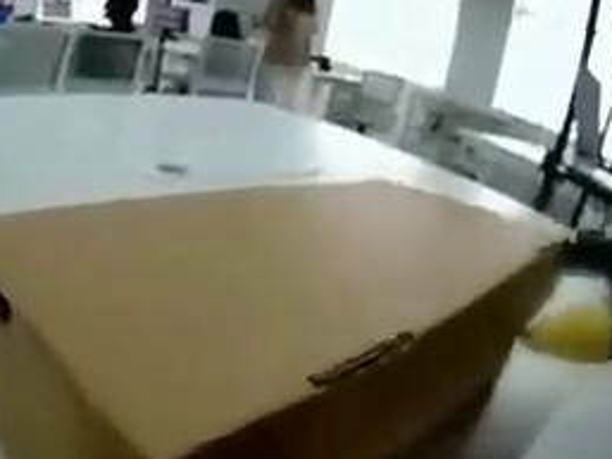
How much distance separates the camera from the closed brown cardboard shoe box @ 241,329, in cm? The closed brown cardboard shoe box @ 241,329 sits about 12.7 cm away.
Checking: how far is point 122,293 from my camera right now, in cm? The camera is 13.0 cm from point 122,293.
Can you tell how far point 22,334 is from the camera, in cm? Estimated at 10.5 cm.
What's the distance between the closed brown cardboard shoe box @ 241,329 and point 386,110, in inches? Just about 188.1 in.
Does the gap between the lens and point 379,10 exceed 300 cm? yes
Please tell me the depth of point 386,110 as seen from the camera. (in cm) Looks like 469.2 cm.
